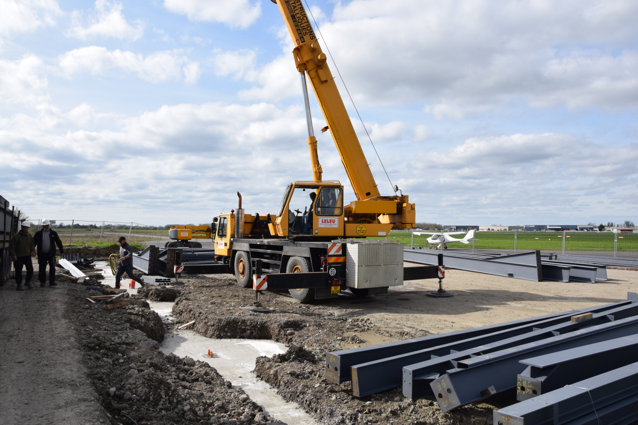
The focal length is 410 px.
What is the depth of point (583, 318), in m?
4.941
